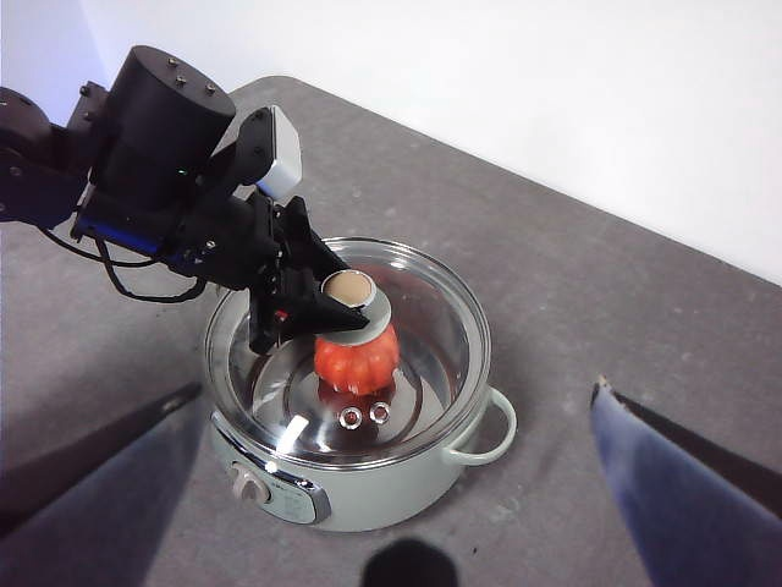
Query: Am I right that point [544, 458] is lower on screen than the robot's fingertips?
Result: yep
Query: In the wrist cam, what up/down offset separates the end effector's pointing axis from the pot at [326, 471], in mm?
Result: down: 188 millimetres
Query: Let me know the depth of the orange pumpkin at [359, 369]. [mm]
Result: 495 millimetres
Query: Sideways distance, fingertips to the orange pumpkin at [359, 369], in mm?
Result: left: 36 millimetres
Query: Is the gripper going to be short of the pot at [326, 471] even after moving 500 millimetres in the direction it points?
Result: nope
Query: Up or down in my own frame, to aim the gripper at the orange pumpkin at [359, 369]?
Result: down
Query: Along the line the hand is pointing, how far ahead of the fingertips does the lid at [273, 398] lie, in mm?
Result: 354 millimetres
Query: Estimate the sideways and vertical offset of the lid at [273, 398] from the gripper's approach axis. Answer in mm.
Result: left: 125 millimetres; down: 223 millimetres
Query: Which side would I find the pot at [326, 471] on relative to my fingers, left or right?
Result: left
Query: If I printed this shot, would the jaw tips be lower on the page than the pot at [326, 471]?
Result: nope
